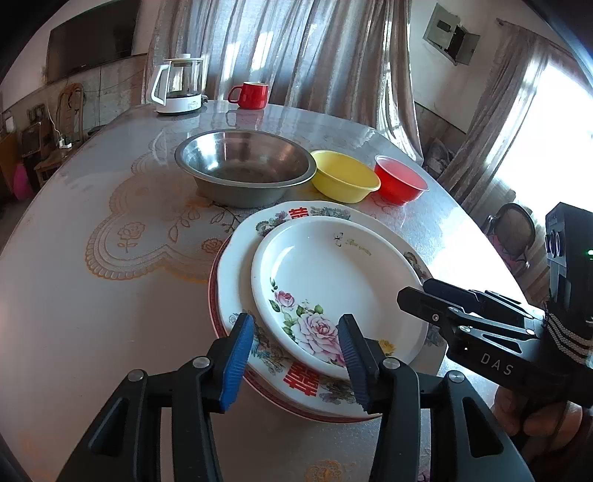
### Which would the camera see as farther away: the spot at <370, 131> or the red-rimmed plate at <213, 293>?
the spot at <370, 131>

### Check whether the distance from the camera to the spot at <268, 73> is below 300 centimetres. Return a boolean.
true

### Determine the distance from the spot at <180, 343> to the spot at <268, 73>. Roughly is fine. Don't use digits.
one hundred eighty-seven centimetres

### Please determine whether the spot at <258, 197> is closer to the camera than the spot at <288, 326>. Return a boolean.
false

